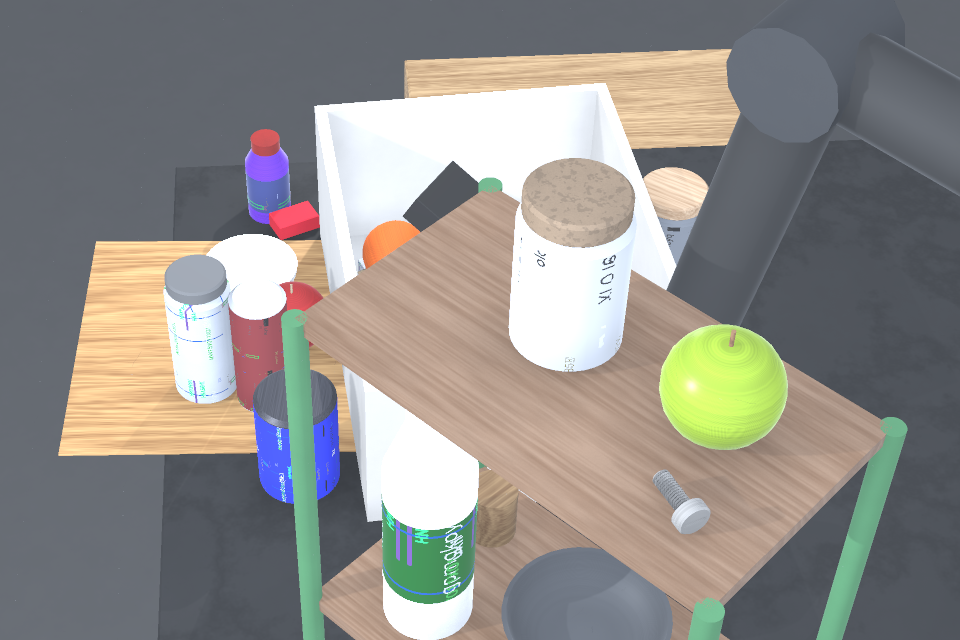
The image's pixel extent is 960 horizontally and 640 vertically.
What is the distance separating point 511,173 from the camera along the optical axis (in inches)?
69.59

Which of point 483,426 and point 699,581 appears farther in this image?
point 483,426

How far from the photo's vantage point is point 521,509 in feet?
3.877

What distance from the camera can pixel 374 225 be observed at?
178.4 centimetres

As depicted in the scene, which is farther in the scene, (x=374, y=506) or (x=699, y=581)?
(x=374, y=506)

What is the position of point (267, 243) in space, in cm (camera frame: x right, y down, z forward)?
(-22.0, -7.9, 173.2)

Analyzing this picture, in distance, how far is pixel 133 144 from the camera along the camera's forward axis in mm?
3389

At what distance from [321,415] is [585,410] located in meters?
0.590

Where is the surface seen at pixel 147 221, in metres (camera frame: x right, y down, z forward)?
(-0.641, -0.190, 3.220)

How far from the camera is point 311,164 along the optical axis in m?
1.878

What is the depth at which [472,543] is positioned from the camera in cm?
105.7

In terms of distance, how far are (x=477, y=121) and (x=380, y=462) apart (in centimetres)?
42.2

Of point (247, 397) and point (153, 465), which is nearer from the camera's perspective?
point (247, 397)

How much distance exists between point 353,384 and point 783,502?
0.715 metres

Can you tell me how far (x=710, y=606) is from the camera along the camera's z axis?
0.808 meters

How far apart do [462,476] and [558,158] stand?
0.810 meters

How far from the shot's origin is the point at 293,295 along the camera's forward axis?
1627 millimetres
